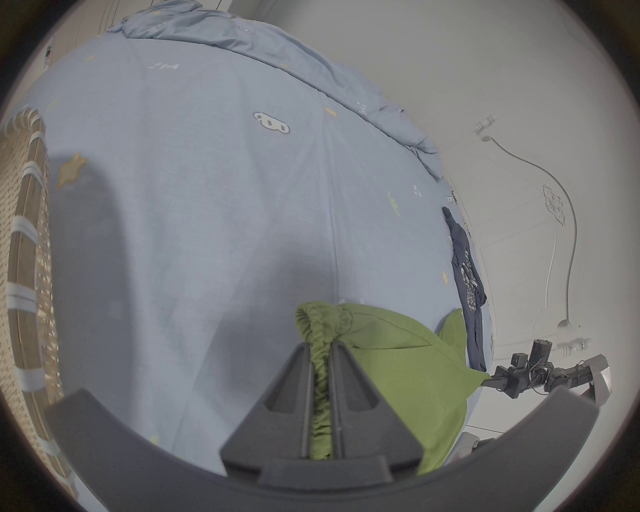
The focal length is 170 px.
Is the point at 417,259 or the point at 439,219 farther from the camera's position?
the point at 439,219

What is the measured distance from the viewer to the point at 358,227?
0.211 metres

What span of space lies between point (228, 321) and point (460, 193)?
1.292m

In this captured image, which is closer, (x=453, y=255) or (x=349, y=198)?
(x=349, y=198)

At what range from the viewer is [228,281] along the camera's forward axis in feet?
0.363

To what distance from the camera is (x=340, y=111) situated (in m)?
0.335

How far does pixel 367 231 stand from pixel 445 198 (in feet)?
2.479

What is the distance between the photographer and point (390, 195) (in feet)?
0.989

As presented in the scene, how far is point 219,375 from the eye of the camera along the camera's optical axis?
87mm

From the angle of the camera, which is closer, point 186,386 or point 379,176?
point 186,386

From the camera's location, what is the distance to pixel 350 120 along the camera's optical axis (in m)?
0.343

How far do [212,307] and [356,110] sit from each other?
55.0 cm

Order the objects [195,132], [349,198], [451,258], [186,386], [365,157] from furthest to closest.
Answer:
[451,258] > [365,157] > [349,198] > [195,132] > [186,386]

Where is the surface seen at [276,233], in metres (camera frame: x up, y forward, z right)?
(0.019, 0.144, -0.037)

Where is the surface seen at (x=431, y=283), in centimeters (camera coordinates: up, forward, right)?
(-5.3, 29.3, 21.1)

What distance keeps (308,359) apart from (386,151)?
48.7 cm

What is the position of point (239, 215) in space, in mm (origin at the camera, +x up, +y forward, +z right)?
(32, 130, -65)

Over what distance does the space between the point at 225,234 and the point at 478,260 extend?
112.1 cm

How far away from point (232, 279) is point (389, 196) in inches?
11.51

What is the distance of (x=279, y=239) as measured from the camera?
0.144 meters

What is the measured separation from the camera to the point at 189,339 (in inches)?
3.34

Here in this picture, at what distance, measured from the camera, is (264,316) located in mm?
117

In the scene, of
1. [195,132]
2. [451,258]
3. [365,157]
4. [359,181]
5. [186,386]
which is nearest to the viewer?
[186,386]
